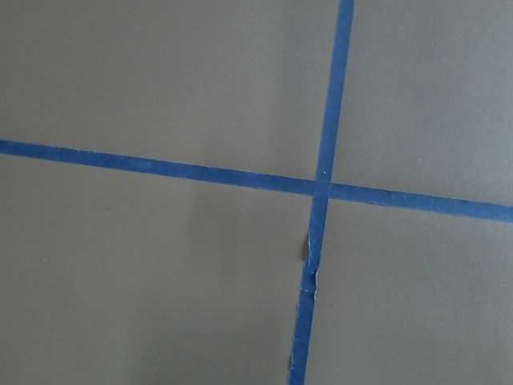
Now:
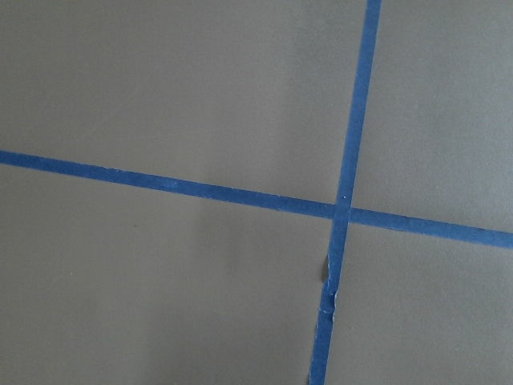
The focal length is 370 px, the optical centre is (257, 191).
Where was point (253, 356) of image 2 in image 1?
[234, 338]
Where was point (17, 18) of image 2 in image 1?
out of view
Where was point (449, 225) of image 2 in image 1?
[432, 198]
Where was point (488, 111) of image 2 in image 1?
[471, 79]
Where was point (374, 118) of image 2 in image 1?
[354, 90]
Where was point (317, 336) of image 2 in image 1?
[299, 316]
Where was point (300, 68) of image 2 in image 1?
[276, 40]
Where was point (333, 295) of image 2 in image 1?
[314, 273]
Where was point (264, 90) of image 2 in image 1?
[239, 64]
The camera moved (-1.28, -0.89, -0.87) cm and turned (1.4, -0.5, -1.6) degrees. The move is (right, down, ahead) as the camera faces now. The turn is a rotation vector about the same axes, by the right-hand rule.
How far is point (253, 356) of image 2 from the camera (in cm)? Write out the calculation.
Same point in image 1: (234, 338)
Lens distortion: small
Without the rotation = (234, 338) rotated by (-1.4, 0.5, 1.6) degrees = (233, 348)
Parallax in x = 233 − 253 = -20 px
Pixels from centre = 233 − 257 = -24 px
Depth = (focal length × move right − pixels from centre × move ahead) / parallax = (370 × (-1.28) − (-24) × (-0.87)) / (-20) = (-473.6 − 20.88) / (-20) = -494.48 / (-20) = 24.7 cm
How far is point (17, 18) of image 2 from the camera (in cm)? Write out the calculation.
Same point in image 1: out of view, so can't triangulate
Depth ≈ 29.1 cm
